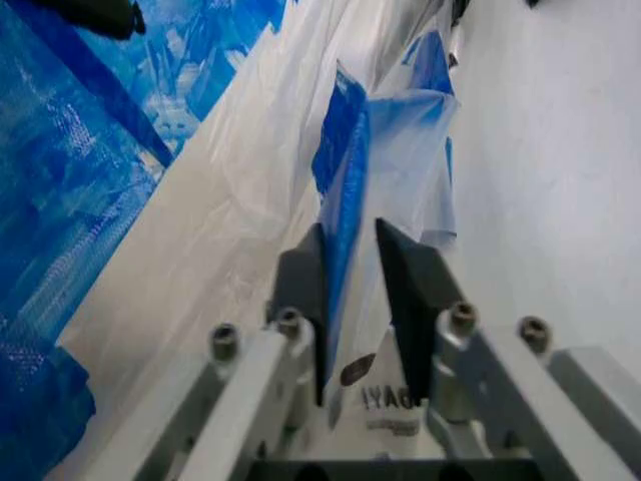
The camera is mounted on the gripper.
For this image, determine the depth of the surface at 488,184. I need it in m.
Approximately 0.285 m
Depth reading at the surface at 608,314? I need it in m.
Approximately 0.255 m
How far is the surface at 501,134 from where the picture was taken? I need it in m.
Approximately 0.276 m
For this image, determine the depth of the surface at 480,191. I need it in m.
Approximately 0.289 m
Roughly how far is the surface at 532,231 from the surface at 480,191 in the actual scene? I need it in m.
Approximately 0.048 m
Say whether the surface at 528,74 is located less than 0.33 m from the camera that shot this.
Yes
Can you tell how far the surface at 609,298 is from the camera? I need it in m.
Approximately 0.254 m
